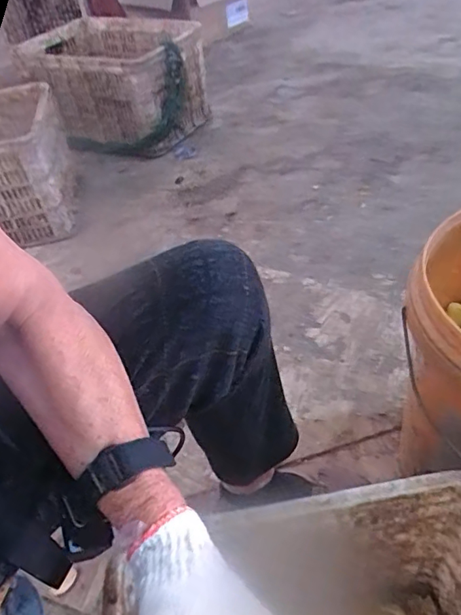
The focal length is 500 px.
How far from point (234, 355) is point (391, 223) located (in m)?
0.900

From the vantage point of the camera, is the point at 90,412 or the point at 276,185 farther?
the point at 276,185

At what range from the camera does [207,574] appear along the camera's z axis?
0.300 m

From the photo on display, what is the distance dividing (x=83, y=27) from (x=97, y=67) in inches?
17.25

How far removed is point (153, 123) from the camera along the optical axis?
4.770 feet

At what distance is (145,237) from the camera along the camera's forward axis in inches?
52.20

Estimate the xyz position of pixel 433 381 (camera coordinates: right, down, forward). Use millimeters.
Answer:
(211, 77, 518)

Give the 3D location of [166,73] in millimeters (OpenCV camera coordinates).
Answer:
(-175, -645, 1393)

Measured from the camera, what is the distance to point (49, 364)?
13.50 inches

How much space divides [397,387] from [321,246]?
16.57 inches

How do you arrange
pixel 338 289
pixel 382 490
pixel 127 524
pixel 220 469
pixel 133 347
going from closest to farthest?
pixel 127 524
pixel 133 347
pixel 382 490
pixel 220 469
pixel 338 289

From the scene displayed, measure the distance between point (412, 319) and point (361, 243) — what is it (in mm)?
648

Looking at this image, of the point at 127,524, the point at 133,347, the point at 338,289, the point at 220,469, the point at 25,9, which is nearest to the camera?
the point at 127,524

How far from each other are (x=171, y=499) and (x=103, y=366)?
0.103 m

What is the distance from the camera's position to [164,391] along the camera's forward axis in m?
0.411

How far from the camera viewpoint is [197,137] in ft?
5.278

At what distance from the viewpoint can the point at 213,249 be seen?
0.413 metres

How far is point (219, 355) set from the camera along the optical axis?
1.330 ft

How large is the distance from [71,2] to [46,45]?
40.8cm

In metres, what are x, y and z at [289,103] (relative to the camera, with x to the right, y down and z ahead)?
(0.204, -0.702, 1.729)

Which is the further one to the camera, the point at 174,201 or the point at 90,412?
the point at 174,201

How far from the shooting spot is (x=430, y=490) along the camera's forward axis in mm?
455
